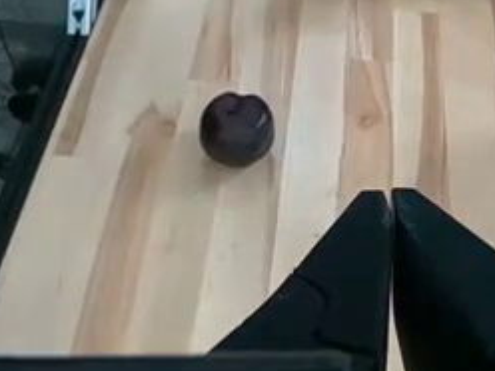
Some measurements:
**Question:** Could you tell me the width of the dark round fruit seen at (236, 122)? Measure in cm.
**Answer:** 5.3 cm

